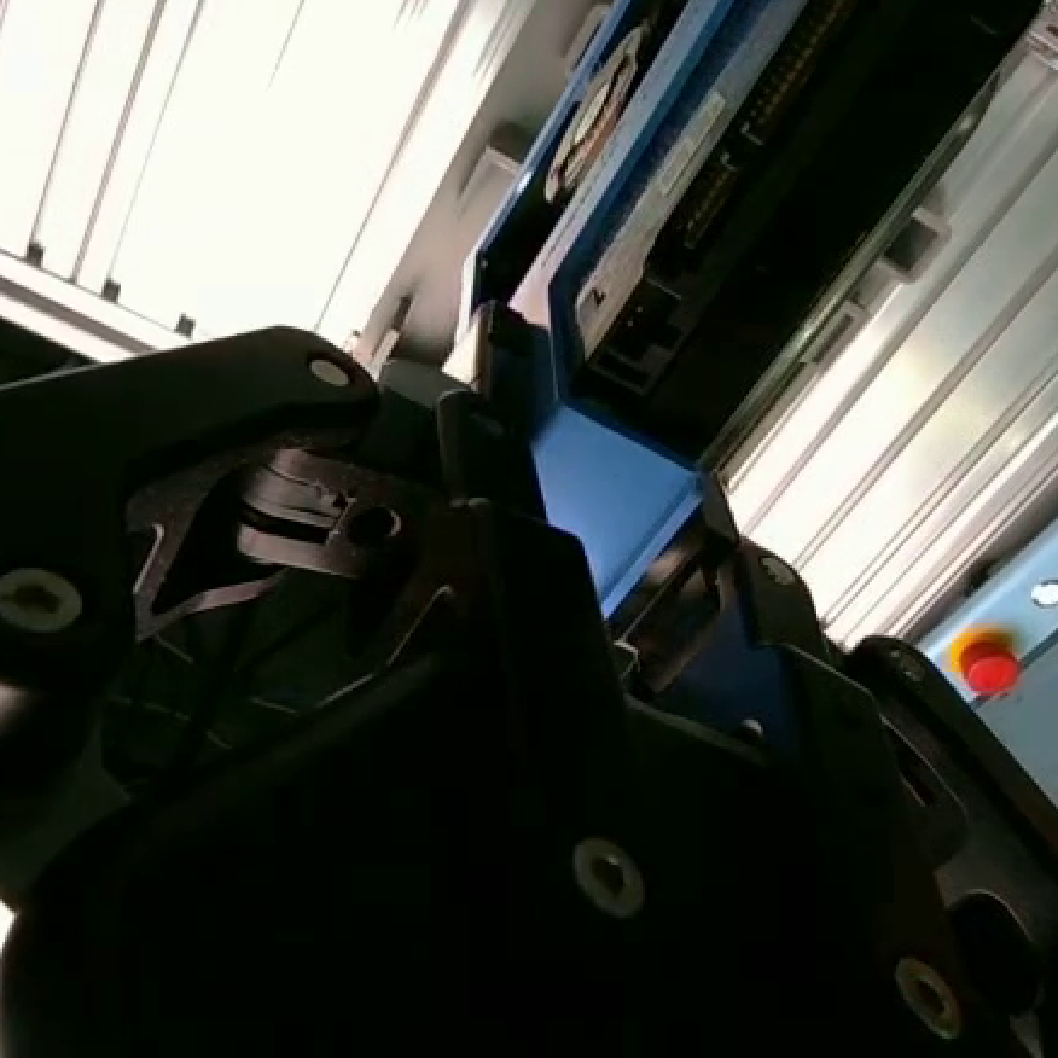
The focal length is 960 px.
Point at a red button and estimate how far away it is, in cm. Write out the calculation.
Pixel: (986, 665)
Endpoints: (960, 667), (1020, 667)
Size in pixels = 1020 - 960 = 60 px
Actual size ≈ 3.1 cm
Distance from the camera = focal length · actual size / size in pixels = 960 · 3.1 / 60 = 49.6 cm
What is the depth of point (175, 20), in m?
0.411
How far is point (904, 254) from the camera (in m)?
0.414
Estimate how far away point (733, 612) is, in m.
0.119
